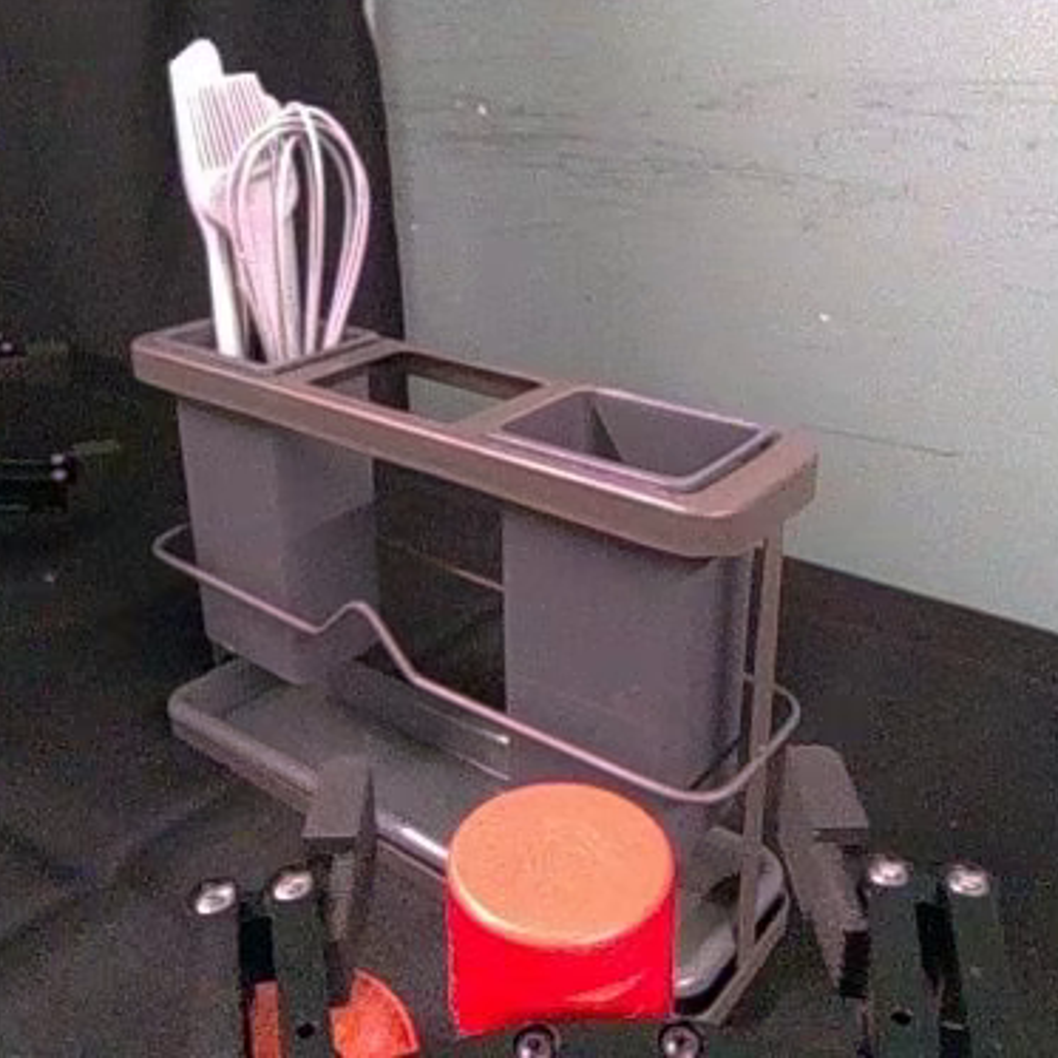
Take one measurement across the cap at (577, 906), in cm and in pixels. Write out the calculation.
True size ~ 2.8 cm
Opposite edges: (446, 911), (675, 903)
Apparent size = sqrt((675 - 446)**2 + (911 - 903)**2) = 229 px
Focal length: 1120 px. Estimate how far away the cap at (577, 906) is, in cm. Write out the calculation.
Depth = focal length * true size / apparent size = 1120 * 2.8 / 229 = 13.7 cm
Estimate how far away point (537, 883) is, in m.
0.14
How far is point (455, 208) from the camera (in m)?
1.01
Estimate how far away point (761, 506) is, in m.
0.27
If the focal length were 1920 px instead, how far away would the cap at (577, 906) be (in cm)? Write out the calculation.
Depth = focal length * true size / apparent size = 1920 * 2.8 / 229 = 23.5 cm
